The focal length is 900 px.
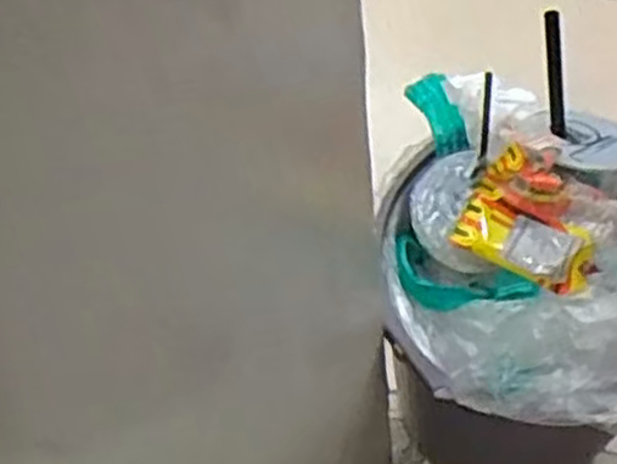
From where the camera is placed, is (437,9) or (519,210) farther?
(437,9)

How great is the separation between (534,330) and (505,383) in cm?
5.5

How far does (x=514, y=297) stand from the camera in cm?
64.0

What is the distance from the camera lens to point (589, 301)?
0.55 metres

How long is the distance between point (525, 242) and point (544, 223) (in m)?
0.02

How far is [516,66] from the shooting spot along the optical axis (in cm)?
117.3

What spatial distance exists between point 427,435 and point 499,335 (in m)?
0.27

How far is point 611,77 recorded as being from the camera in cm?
112.7

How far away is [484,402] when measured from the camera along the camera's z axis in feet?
1.85

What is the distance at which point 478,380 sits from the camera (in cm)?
57.1

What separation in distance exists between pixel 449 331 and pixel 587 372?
12.6 centimetres

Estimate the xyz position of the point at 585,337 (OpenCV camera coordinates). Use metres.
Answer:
(0.173, 0.066, 0.545)

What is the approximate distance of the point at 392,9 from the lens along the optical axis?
1143 mm

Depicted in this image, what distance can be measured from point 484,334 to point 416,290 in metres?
0.07

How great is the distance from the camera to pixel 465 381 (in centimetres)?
58.5

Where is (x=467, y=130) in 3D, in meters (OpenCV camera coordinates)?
(0.126, -0.080, 0.700)

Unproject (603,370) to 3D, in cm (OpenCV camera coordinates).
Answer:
(18.5, 8.7, 54.9)

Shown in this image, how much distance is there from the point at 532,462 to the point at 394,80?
53.4 cm

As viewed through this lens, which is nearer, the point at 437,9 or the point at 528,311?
the point at 528,311

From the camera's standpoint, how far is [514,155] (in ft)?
2.06
